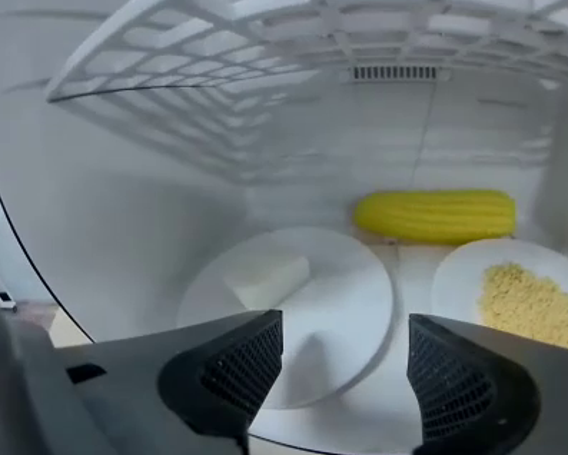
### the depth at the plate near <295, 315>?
approx. 14.5 centimeters

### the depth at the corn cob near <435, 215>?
approx. 16.0 centimeters

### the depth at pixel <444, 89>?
approx. 13.6 centimeters

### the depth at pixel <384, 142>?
approx. 18.1 centimeters

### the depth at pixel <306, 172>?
approx. 22.6 centimeters

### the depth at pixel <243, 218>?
approx. 26.4 centimeters

